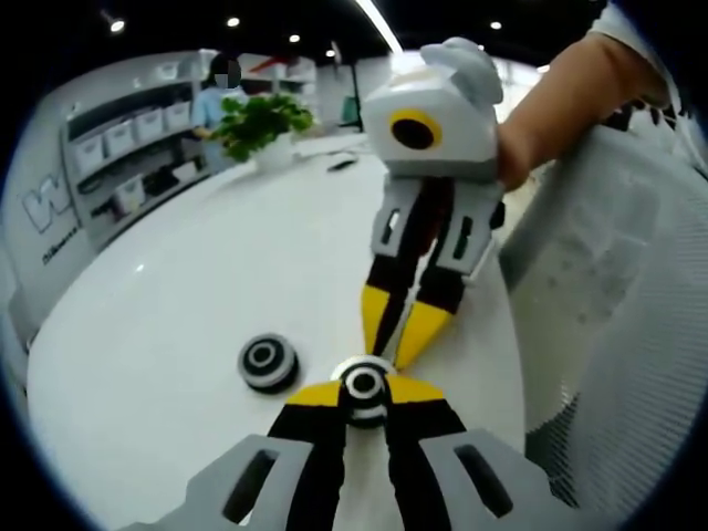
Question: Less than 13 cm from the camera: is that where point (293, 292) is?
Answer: no

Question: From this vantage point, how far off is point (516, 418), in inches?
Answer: 4.0 in

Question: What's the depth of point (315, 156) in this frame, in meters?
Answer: 0.854 m

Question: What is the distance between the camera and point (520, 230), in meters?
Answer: 0.213 m

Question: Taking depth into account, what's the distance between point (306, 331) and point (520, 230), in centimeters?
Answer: 23.9 cm

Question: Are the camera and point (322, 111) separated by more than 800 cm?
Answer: no

